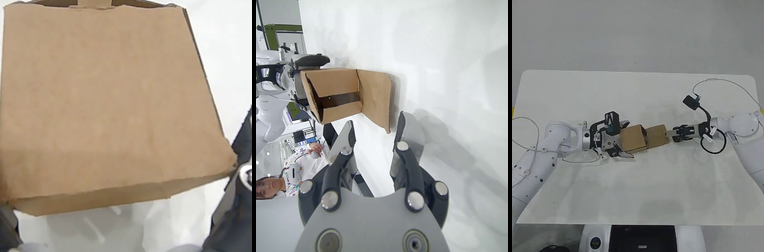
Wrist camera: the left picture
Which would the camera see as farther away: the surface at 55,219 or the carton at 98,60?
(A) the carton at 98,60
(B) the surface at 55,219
B
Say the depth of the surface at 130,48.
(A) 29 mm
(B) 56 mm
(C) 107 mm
C
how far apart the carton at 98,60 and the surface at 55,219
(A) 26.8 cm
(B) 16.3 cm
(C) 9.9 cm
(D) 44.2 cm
C
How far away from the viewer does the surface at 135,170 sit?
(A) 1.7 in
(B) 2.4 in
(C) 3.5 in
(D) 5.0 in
C
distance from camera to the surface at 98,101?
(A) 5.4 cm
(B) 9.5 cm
B
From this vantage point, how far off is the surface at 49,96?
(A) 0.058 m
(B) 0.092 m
B
